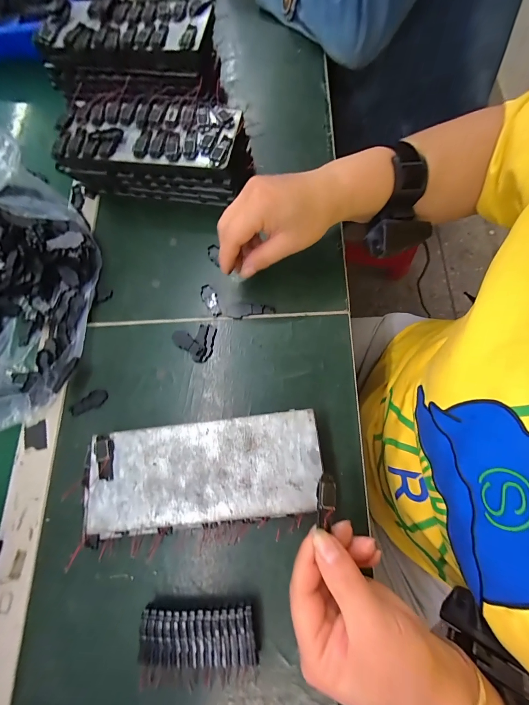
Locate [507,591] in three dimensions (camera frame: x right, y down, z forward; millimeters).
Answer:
(150, 148, 174)

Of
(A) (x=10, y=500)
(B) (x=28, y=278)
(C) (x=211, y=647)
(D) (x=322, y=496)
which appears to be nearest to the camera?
(D) (x=322, y=496)

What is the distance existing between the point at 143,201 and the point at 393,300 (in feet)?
3.180

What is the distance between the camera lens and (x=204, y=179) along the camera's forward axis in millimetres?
327

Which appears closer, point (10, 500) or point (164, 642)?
point (164, 642)

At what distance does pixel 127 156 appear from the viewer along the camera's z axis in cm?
32.2

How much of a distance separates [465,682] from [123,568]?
10.23 inches

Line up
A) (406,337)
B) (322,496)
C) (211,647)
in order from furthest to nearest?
(406,337)
(211,647)
(322,496)

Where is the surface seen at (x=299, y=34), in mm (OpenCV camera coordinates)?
(51, -457, 441)

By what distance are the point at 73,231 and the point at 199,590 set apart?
14.92 inches

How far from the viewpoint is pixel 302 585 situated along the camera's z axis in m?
0.178

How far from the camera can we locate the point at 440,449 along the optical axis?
0.779 ft

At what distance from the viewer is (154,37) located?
34.0cm

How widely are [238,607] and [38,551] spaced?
0.623 feet

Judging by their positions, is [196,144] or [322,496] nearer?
[322,496]

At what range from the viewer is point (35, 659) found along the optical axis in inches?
9.53

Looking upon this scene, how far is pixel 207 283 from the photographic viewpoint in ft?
1.080

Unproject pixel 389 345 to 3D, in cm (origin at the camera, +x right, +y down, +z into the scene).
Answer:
(20.2, -1.0, 47.2)

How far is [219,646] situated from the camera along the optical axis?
218mm

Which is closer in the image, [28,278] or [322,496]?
[322,496]

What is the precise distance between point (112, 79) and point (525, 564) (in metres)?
0.616

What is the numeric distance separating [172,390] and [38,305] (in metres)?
0.184

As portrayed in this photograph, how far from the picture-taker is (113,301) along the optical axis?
33.7cm
